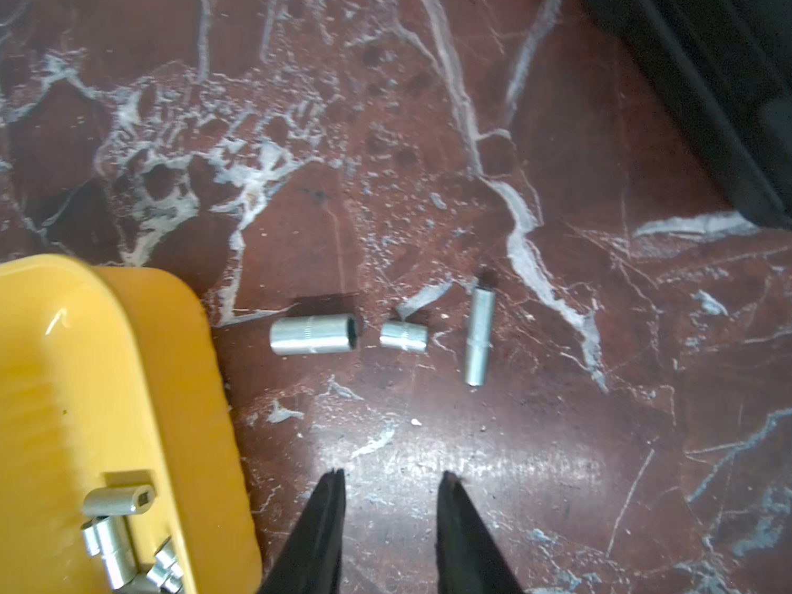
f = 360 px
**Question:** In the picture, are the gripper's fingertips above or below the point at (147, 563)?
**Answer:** Above.

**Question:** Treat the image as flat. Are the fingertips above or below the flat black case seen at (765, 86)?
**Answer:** Below.

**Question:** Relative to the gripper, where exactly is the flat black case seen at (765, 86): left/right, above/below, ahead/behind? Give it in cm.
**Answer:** Right by 11.7 centimeters; up by 9.1 centimeters; forward by 6.3 centimeters.

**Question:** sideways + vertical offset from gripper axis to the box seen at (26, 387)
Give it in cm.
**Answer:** Left by 25.0 centimeters; down by 7.9 centimeters.

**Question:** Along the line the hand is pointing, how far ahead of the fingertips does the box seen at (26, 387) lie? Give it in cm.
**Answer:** 12.6 centimeters.

